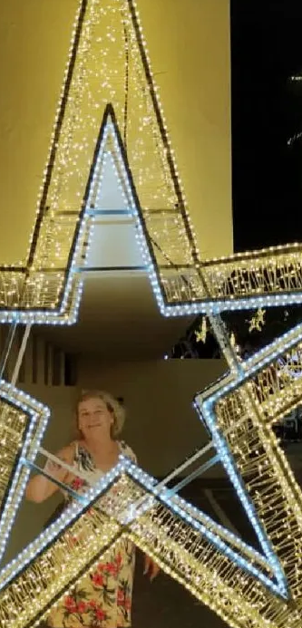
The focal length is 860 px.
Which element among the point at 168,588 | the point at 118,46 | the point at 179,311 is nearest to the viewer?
the point at 179,311

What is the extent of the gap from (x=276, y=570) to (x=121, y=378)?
9.63 metres

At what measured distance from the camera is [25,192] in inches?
155

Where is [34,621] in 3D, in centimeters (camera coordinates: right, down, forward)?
(-38, 101, 287)

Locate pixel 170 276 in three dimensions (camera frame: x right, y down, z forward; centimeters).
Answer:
(7, -13, 308)

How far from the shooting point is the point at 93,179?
2927 millimetres

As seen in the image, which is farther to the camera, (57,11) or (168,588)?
(168,588)

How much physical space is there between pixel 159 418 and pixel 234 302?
1077cm

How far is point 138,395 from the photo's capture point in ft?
43.3

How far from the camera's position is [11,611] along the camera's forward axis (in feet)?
9.68

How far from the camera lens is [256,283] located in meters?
3.05

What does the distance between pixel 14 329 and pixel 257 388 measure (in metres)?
0.91

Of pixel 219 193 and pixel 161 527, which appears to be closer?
pixel 161 527

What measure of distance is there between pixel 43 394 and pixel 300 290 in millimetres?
4774

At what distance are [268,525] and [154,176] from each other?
55.3 inches

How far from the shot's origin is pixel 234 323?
14.5 m

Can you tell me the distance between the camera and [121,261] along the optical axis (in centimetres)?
359

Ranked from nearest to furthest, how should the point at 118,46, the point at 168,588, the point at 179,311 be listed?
the point at 179,311, the point at 118,46, the point at 168,588

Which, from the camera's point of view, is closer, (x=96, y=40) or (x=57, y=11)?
(x=96, y=40)

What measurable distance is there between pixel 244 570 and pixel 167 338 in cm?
463

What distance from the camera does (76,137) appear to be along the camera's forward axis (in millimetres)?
3326

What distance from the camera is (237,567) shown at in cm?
297

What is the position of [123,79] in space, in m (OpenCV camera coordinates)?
(-0.11, -0.95, 3.46)
